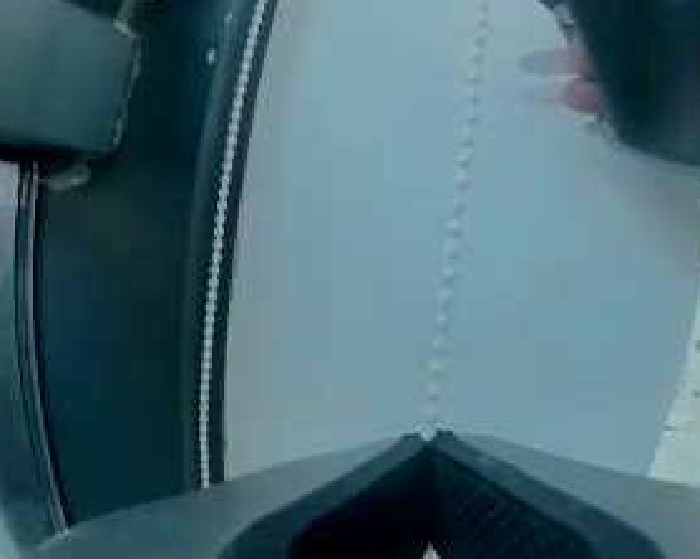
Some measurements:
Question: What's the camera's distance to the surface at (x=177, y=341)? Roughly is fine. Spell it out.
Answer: Eighteen centimetres

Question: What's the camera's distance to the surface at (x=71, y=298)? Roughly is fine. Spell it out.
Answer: Twenty centimetres

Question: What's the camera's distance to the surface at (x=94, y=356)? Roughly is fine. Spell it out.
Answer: Twenty centimetres

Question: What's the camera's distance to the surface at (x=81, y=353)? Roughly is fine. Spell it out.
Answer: Twenty centimetres

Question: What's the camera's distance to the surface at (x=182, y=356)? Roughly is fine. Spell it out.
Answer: Eighteen centimetres

